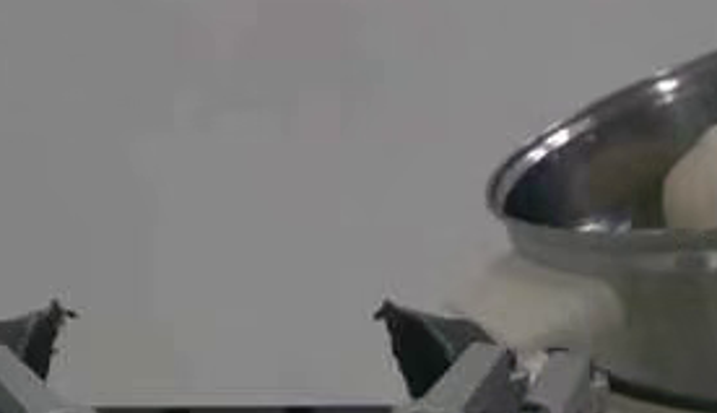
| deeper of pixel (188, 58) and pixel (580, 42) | pixel (580, 42) |
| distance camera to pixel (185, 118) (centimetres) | 65.9 |
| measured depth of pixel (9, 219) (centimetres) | 63.1 |
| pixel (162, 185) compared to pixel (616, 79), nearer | pixel (162, 185) |
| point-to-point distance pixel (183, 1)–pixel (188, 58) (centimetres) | 4.5 |
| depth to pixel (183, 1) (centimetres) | 64.3 |
